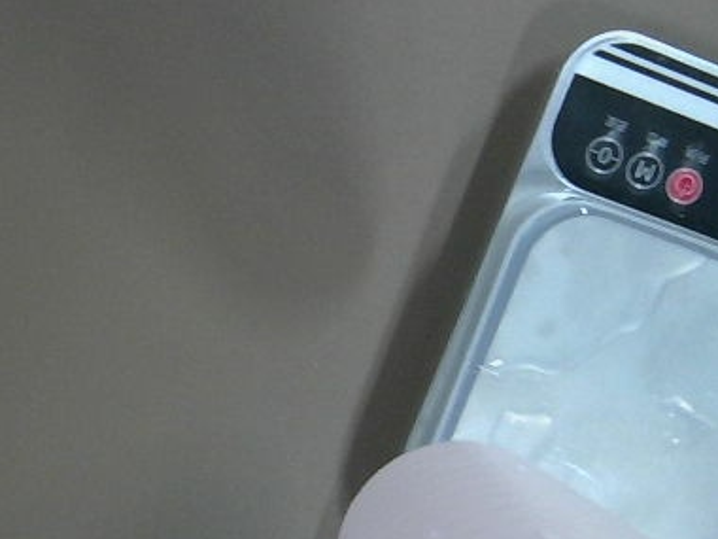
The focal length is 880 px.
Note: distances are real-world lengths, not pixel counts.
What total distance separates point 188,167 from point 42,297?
0.07 meters

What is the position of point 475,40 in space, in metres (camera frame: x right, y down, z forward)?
(0.038, -0.076, 0.295)

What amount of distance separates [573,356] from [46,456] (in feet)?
0.59

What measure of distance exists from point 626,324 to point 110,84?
0.18 metres

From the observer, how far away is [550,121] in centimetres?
28.2

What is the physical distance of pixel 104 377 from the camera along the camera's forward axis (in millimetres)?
296

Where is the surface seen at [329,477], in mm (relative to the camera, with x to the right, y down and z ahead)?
(-11, 74, 314)

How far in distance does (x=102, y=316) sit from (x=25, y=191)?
4.9cm

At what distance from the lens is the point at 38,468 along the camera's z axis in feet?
0.98

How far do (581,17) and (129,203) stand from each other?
0.533 feet

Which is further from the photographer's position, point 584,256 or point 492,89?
point 492,89

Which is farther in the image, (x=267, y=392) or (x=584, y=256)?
(x=267, y=392)

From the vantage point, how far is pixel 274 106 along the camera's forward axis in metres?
0.29

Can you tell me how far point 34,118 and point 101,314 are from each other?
0.07 meters

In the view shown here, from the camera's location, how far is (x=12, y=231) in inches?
11.13

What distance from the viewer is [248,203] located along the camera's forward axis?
0.29 meters

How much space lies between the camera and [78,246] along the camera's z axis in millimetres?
287

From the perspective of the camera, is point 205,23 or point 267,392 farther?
point 267,392

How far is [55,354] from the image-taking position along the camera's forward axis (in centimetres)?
29.2

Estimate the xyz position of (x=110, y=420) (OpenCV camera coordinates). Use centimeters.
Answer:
(-8.6, 5.2, 29.9)

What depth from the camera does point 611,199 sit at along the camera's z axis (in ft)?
0.94
